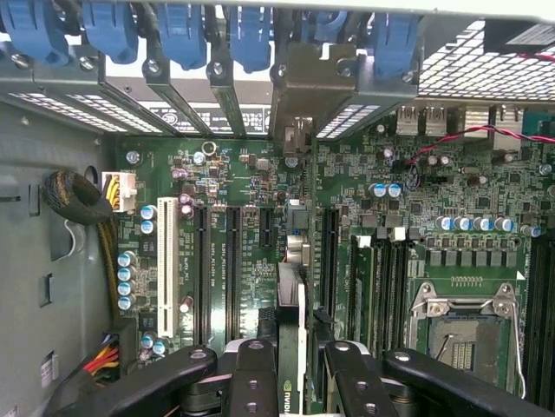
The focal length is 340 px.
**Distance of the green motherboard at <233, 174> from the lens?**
It's about 21.8 cm away.

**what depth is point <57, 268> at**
Estimated at 16.8 cm.

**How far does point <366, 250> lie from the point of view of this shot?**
21.7 cm.

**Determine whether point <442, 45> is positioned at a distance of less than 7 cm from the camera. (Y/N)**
N

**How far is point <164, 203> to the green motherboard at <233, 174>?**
Approximately 4.6 cm.

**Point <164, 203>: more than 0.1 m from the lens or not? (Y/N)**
Y

